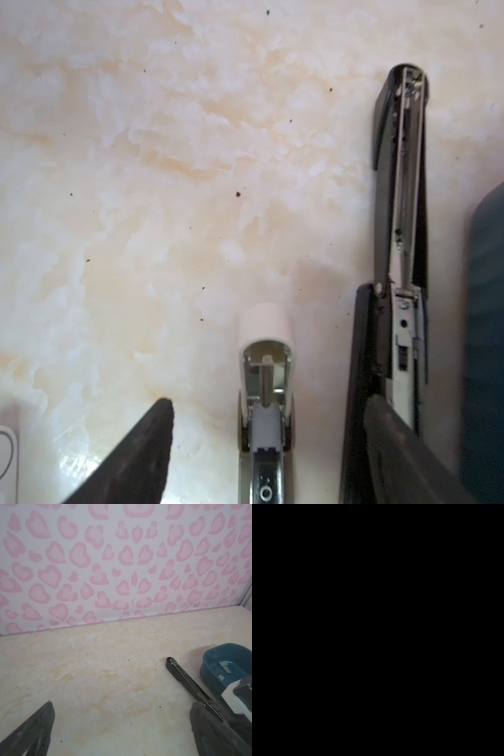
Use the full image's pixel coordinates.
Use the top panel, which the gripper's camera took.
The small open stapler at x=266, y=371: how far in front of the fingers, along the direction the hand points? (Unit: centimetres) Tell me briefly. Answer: Roughly 1.8 centimetres.
